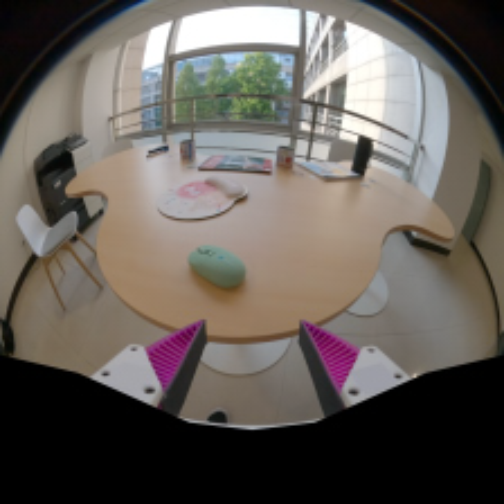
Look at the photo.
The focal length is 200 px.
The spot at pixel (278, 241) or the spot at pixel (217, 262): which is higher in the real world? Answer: The spot at pixel (217, 262)
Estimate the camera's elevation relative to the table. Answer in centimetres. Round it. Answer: 24 cm
